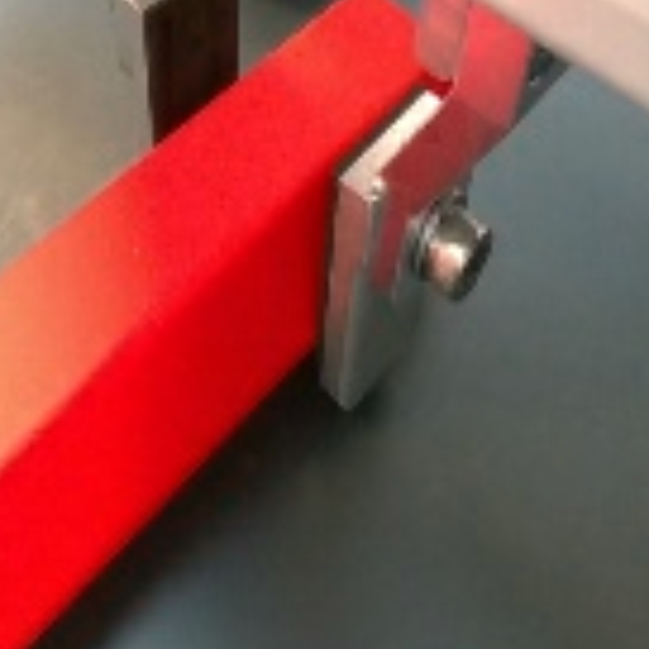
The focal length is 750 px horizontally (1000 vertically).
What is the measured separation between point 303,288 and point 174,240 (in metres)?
0.03

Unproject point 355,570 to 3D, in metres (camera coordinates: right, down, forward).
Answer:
(0.005, 0.033, 0.132)

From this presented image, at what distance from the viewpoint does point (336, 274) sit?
13.4cm

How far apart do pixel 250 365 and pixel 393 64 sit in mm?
52

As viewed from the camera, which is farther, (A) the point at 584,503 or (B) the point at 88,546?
(A) the point at 584,503

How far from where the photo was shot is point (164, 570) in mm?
127

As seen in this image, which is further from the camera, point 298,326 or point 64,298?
point 298,326

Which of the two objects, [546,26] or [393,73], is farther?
[393,73]

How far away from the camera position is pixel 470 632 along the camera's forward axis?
0.423 feet

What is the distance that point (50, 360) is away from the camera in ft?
0.36

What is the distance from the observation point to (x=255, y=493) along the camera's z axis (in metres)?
0.14

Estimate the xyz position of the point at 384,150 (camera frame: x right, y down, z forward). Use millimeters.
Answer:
(9, -21, 126)

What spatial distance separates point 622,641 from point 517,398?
0.129 feet

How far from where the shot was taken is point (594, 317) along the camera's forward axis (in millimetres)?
165

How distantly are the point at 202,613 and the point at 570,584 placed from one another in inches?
2.57

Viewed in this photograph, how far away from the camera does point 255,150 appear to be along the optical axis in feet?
0.44

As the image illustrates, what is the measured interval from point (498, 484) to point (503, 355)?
23 millimetres

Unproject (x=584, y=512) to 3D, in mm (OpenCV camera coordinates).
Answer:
(48, 26, 143)

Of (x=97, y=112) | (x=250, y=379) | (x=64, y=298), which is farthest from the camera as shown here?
(x=97, y=112)

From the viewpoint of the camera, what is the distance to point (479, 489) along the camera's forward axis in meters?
0.14

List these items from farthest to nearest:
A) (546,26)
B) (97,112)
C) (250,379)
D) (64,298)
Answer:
(97,112) → (250,379) → (64,298) → (546,26)

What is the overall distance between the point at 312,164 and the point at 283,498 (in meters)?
0.05

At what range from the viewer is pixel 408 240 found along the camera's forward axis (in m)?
0.13
